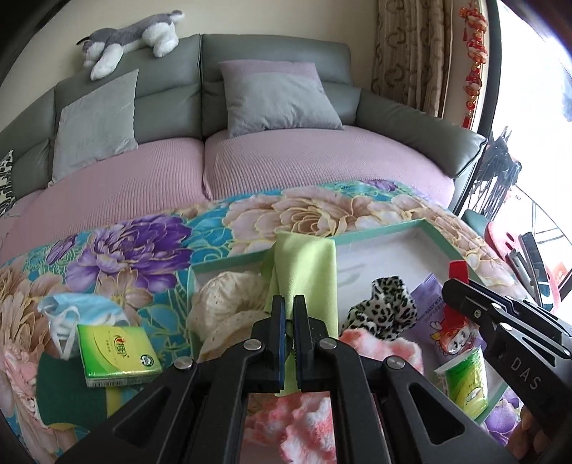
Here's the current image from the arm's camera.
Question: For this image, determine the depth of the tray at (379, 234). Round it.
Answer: 24 centimetres.

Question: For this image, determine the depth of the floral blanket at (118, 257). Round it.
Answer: 22 centimetres.

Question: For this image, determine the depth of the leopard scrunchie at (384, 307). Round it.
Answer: 14 centimetres.

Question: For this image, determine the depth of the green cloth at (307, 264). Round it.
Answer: 14 centimetres.

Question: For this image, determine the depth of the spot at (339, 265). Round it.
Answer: 23 centimetres.

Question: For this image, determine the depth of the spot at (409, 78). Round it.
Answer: 78 centimetres.

